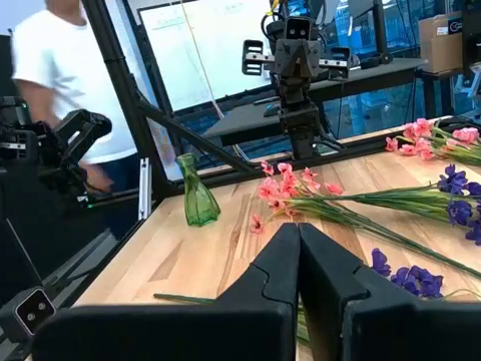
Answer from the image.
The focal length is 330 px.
Is the purple blossom at (380,260) on the left or right of the gripper as seen in the photo? Tell me briefly.
=> Right!
Depth estimate for the purple blossom at (380,260), please. Tell me briefly.
=> That's 356 millimeters.
